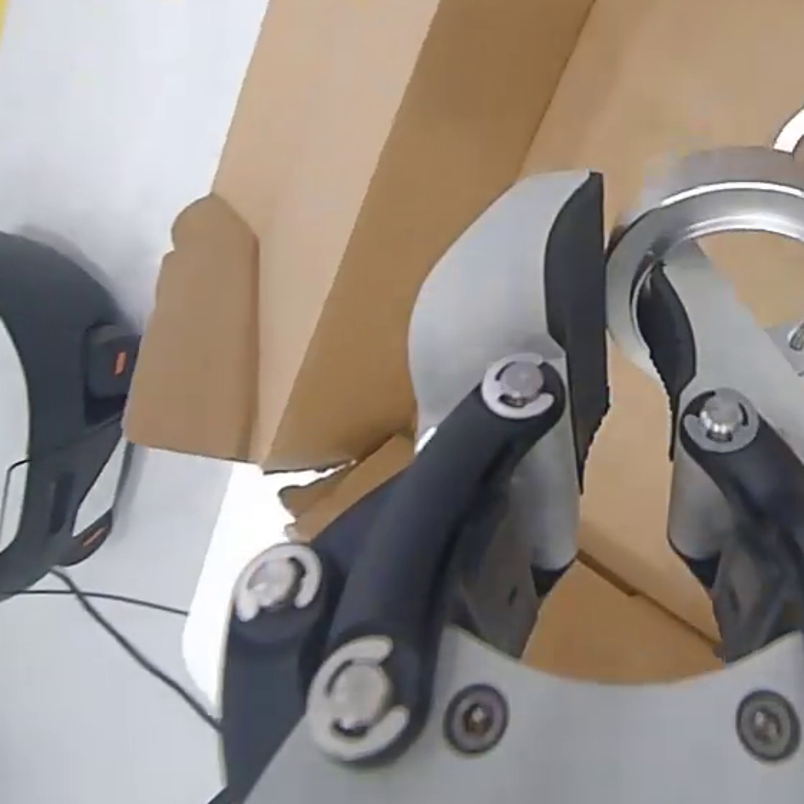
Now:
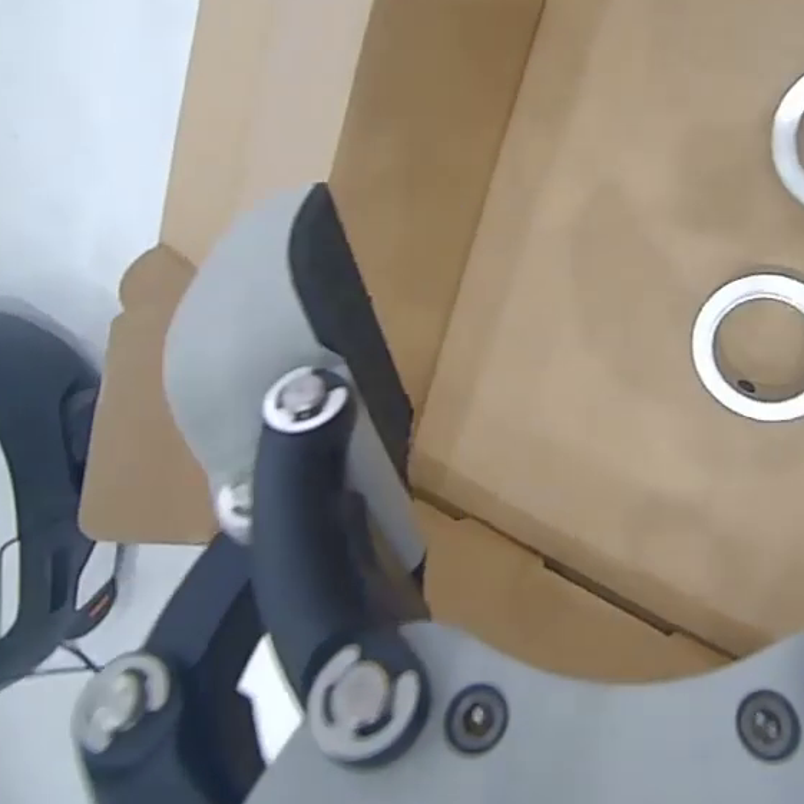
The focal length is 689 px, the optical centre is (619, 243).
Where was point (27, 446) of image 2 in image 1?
[47, 373]
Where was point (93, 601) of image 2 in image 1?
[89, 530]
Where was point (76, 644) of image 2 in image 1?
[65, 570]
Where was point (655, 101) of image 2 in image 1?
[673, 117]
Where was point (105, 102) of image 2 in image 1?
[161, 54]
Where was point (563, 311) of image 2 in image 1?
hidden
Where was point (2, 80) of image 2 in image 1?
[65, 22]
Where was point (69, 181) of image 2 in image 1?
[118, 125]
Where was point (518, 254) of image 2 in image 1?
hidden
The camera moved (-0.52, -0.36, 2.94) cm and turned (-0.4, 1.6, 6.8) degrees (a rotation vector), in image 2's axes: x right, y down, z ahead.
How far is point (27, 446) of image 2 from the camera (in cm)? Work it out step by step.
Match in image 1: (47, 373)
Lens distortion: too large to triangulate
Depth by eye: about 112.7 cm
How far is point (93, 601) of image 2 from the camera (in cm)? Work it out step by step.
Match in image 1: (89, 530)
Lens distortion: too large to triangulate
Depth by eye: about 129.3 cm
